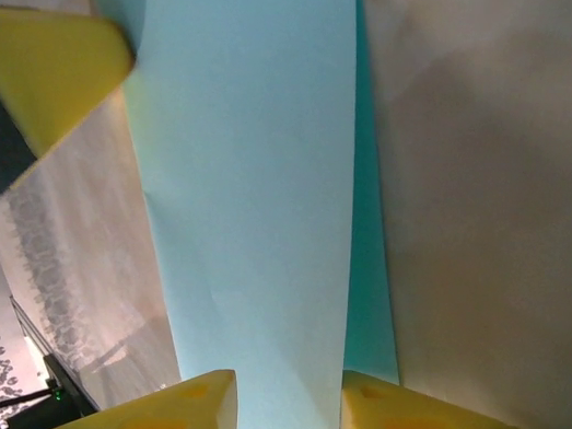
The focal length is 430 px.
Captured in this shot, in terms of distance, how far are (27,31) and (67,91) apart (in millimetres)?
16

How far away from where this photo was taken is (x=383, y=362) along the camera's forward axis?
0.09 metres

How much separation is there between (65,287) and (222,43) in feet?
0.95

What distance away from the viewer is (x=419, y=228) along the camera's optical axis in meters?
0.07

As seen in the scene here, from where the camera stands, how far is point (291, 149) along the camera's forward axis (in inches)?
3.63

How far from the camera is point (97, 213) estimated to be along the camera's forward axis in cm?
20.6

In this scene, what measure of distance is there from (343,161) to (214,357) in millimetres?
99

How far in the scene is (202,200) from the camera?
12.6 cm

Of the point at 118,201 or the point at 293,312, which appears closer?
the point at 293,312

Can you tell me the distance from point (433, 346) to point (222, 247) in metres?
0.07

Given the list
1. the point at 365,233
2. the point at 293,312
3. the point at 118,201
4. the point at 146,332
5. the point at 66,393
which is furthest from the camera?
the point at 66,393

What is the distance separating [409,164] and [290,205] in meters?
0.03

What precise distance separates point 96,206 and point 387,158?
0.547 ft

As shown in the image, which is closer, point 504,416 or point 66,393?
point 504,416

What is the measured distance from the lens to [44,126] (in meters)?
0.11

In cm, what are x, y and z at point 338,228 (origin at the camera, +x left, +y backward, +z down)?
(-1.1, -8.9, 0.3)

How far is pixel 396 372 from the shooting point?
0.293ft

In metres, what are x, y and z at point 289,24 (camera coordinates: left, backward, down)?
(-0.001, -0.082, -0.036)

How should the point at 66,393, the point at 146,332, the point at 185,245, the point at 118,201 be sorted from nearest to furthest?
the point at 185,245, the point at 118,201, the point at 146,332, the point at 66,393

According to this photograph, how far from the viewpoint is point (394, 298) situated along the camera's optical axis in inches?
3.29

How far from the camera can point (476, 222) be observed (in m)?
0.07

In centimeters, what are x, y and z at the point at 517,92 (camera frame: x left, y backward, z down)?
(-3.0, -5.7, -1.6)

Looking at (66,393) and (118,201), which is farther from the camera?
(66,393)
